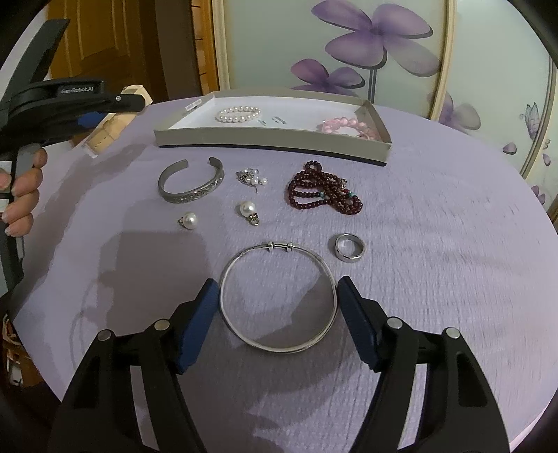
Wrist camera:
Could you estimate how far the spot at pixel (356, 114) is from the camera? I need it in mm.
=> Around 295 millimeters
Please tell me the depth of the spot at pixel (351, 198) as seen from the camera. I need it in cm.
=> Around 16.4 centimeters
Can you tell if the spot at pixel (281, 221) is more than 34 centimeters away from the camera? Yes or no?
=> No
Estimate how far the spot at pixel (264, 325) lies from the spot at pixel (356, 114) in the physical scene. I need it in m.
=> Around 0.328 meters
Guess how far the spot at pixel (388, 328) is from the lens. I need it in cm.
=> Around 6.8 centimeters
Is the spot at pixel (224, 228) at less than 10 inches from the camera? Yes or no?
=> Yes
